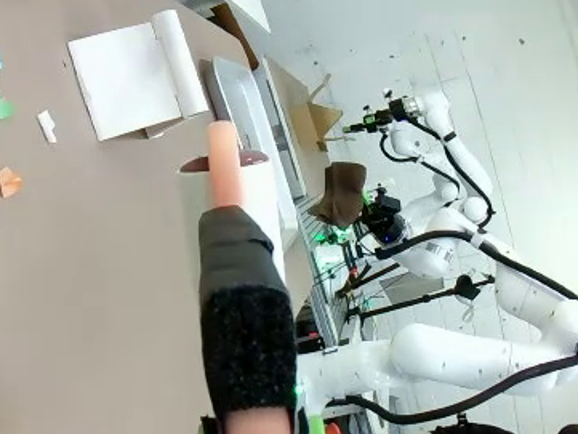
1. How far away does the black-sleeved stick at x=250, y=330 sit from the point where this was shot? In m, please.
0.10 meters.
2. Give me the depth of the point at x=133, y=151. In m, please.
0.60 meters.
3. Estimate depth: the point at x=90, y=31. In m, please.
0.57 meters.
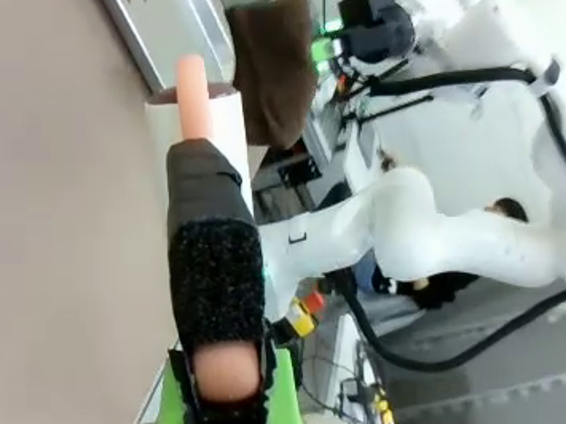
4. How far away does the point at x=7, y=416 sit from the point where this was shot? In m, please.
0.37 meters.
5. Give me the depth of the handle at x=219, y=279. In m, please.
0.11 meters.
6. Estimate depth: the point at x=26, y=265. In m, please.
0.43 meters.
